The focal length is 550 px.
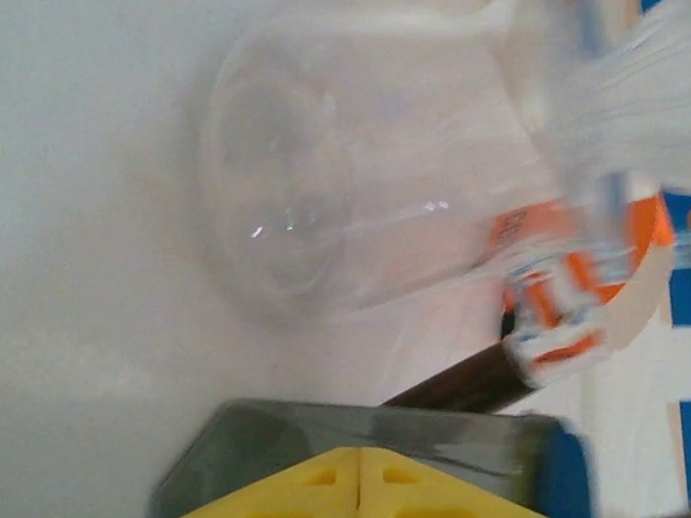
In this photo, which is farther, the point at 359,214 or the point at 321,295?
the point at 359,214

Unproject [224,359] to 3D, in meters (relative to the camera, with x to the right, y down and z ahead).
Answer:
(-0.040, 0.033, 0.179)

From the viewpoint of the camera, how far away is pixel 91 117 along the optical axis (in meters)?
0.146

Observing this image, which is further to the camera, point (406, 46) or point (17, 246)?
point (406, 46)

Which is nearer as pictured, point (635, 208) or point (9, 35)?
point (9, 35)

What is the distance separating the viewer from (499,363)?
0.564 feet

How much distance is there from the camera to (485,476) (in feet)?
0.377

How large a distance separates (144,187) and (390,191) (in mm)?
165

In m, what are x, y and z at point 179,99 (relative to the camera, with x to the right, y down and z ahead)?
(-0.052, -0.050, 0.174)

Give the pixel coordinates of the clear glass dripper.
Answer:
(324, 190)

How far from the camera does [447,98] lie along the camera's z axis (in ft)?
1.313

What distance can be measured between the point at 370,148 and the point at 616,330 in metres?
0.282

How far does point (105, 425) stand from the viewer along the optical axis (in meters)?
0.140

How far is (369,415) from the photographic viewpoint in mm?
144

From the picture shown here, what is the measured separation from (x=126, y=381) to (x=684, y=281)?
2.994ft

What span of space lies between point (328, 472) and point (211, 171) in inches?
4.96

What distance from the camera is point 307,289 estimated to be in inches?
8.83

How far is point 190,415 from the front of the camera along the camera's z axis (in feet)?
0.539
